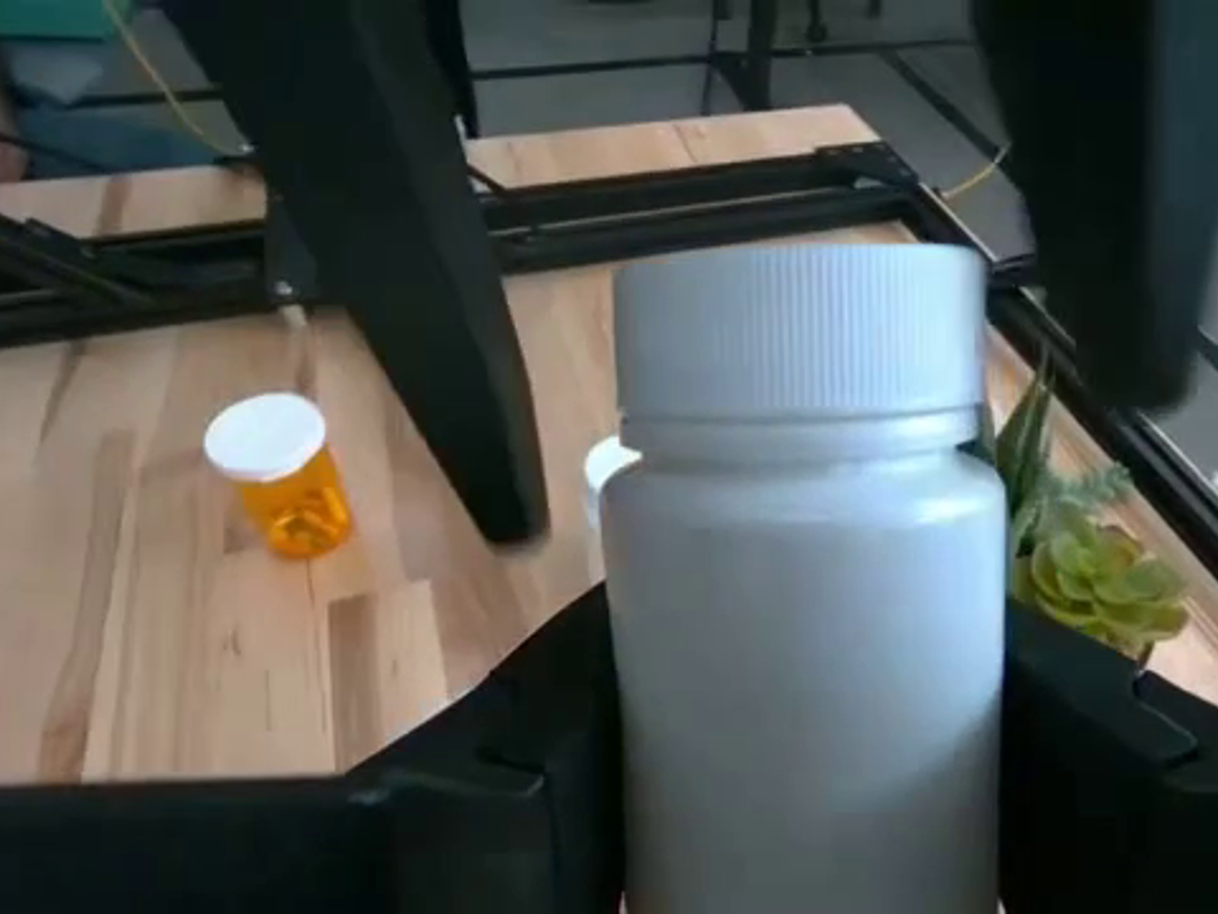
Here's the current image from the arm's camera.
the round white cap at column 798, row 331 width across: 0.5 in
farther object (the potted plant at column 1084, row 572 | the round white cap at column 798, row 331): the potted plant
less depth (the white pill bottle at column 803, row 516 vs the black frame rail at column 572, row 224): the white pill bottle
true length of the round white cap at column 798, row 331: 1.2 in
